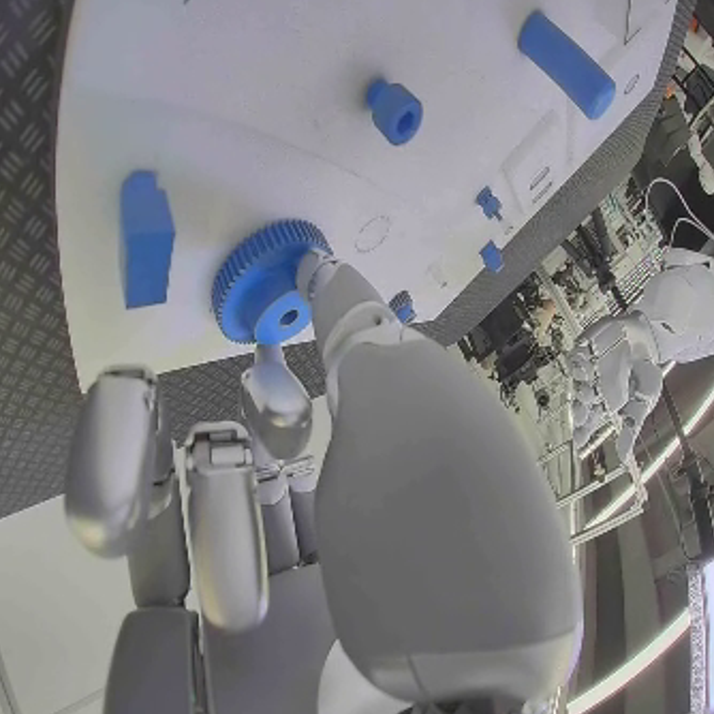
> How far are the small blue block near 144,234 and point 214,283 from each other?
The actual distance between the small blue block near 144,234 and point 214,283 is close to 0.059 m.
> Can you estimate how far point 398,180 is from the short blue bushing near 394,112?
A straight line from the short blue bushing near 394,112 to point 398,180 would be 0.067 m long.
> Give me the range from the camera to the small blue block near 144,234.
From the viewpoint of this photo, the small blue block near 144,234 is 0.054 m away.
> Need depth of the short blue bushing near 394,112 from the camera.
From the lens, the short blue bushing near 394,112 is about 0.070 m away.
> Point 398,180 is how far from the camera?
The distance between the camera and point 398,180 comes out to 0.135 m.
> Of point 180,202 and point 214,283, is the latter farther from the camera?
Yes.
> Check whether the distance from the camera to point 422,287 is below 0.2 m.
No.
